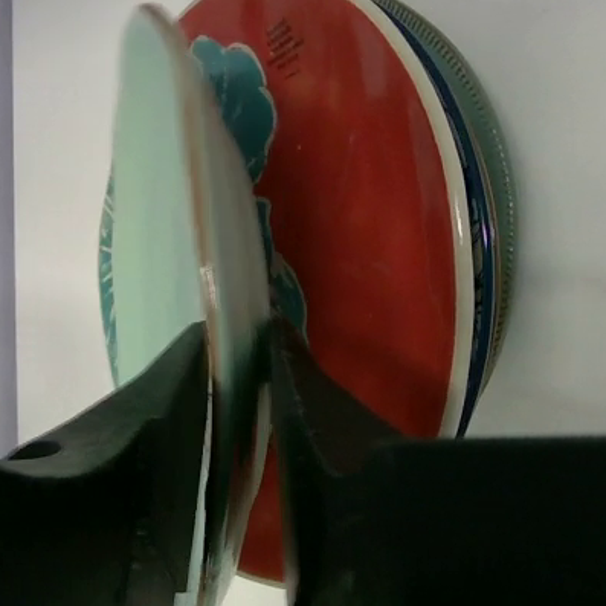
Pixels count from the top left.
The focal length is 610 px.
if the hand moves 1.8 cm straight ahead, does it still fall short of the red plate seen at (357, 193)
True or false?
=> true
Sideways, where's the red plate seen at (357, 193) compared to the fingertips? Reply in plain English.
=> Seen from the wrist camera, the red plate seen at (357, 193) is offset from the fingertips by 3.3 cm to the right.
